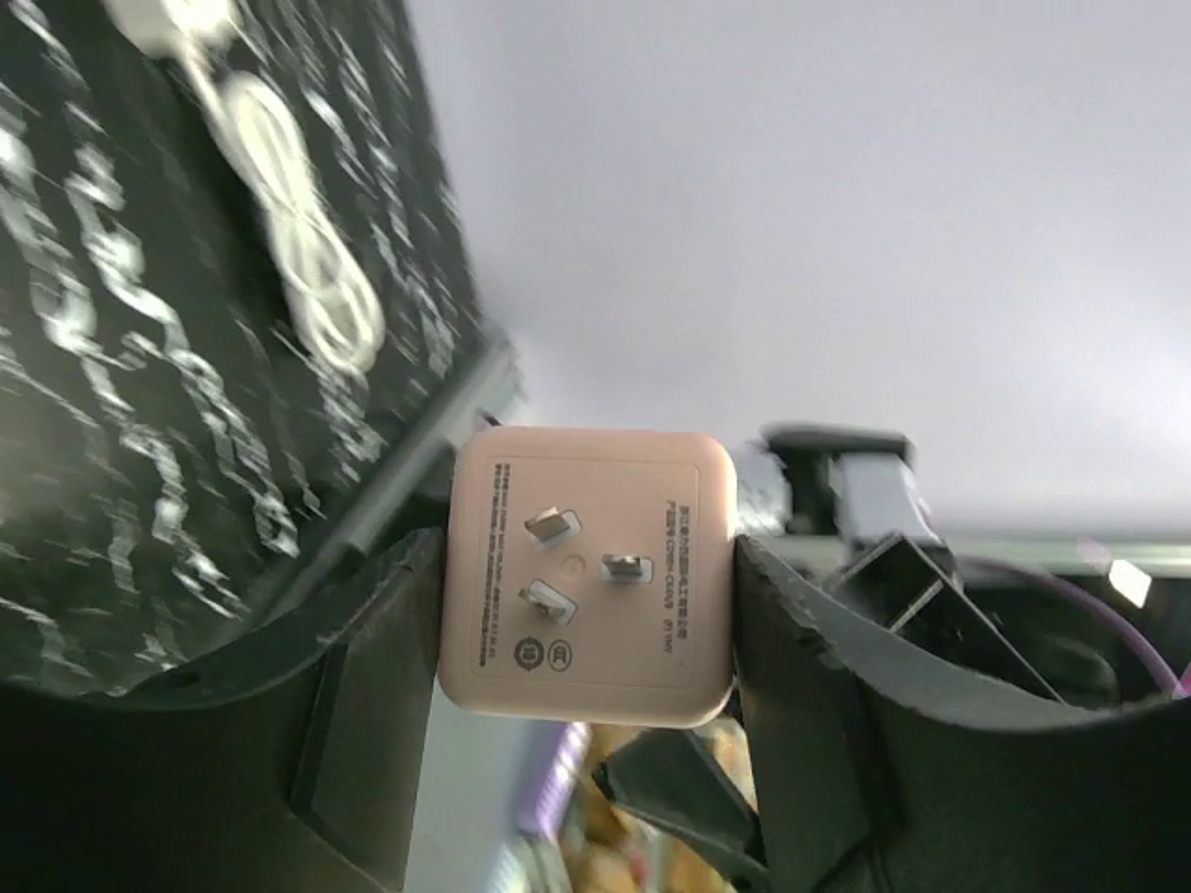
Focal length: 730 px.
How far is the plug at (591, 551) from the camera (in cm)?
13.8
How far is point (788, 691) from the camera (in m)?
0.099
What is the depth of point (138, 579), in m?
0.353
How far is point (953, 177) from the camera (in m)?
0.655
